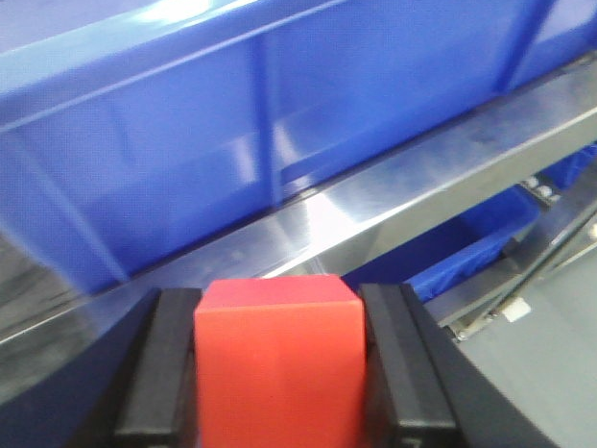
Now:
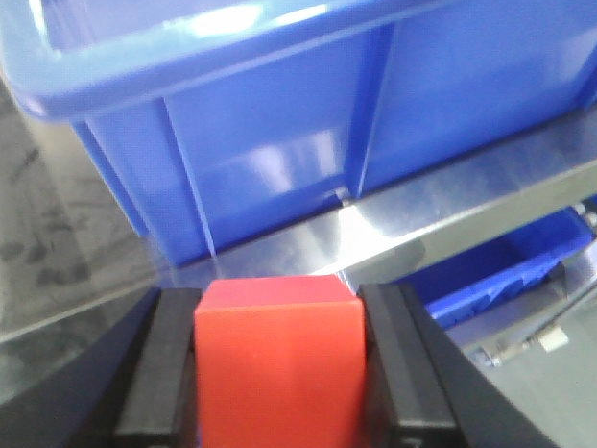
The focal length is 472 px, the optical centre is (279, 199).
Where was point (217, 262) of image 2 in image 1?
[128, 289]
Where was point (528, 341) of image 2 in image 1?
[491, 314]
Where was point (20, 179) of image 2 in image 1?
out of view
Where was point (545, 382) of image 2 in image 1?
[511, 352]
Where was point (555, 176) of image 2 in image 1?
[474, 169]
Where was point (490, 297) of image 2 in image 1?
[448, 277]
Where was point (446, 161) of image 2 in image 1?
[367, 161]
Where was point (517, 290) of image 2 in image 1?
[473, 269]
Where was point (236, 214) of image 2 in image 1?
[142, 238]
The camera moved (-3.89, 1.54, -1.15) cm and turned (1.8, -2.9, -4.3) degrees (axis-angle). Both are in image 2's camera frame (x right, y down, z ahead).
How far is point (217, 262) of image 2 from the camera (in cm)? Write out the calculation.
In image 1: (128, 289)
Lens distortion: small
Corrected for the turn = (128, 289) rotated by (-1.8, 2.9, 4.3) degrees = (146, 292)
Disparity in x = 146 − 217 = -71 px
Pixels from centre = 146 − 279 = -133 px
Depth = (focal length × move right − pixels from centre × move ahead) ÷ disparity = (472 × (-3.89) − (-133) × (-1.15)) ÷ (-71) = (-1836.08 − 152.95) ÷ (-71) = -1989.03 ÷ (-71) = 28.0 cm
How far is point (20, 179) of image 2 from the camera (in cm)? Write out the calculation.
In image 1: out of view, so can't triangulate
Estimated depth ≈ 34.9 cm
